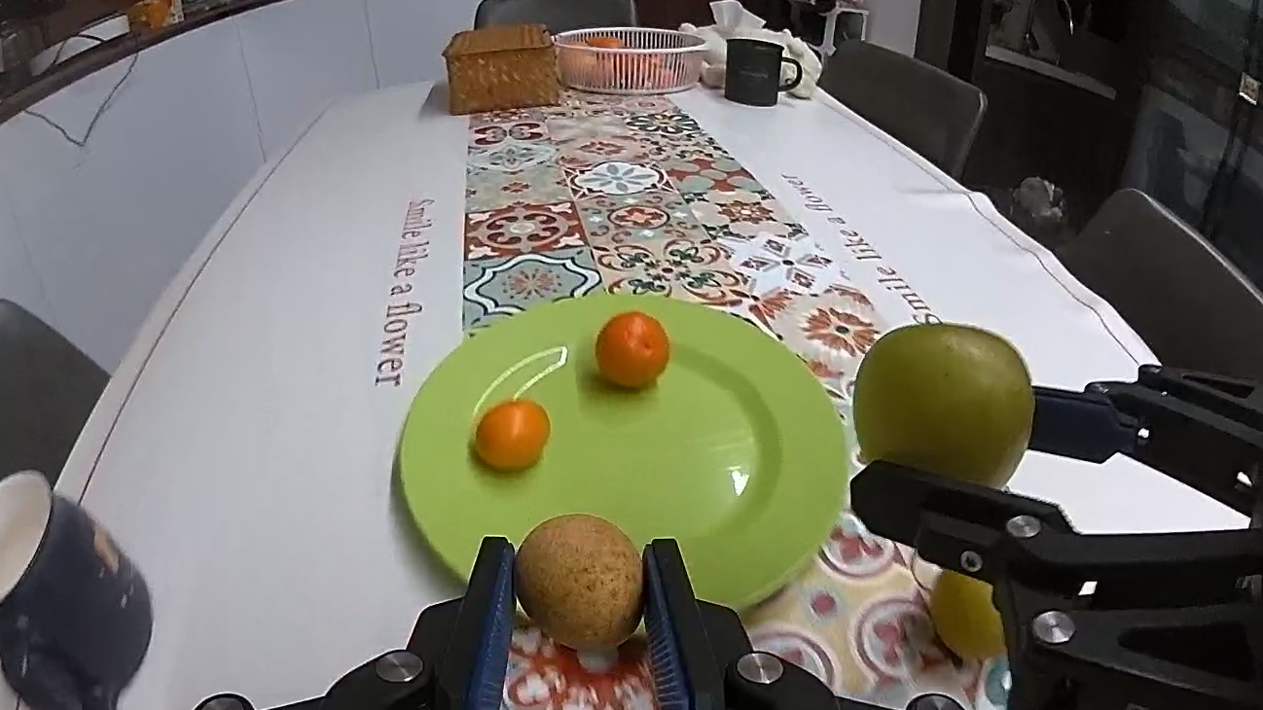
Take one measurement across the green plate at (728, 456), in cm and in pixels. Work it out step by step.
Actual span ≈ 21.6 cm
Edge pixels: (406, 422), (845, 467)
Apparent span = √((845 - 406)² + (467 - 422)²) = 441 px
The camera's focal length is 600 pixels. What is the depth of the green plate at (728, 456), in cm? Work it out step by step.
Distance = focal length × actual span / apparent span = 600 × 21.6 / 441 = 29.4 cm
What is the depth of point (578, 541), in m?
0.110
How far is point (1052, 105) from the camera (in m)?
1.525
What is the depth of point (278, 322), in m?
0.404
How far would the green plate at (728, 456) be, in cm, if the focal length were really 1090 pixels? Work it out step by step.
Distance = focal length × actual span / apparent span = 1090 × 21.6 / 441 = 53.4 cm
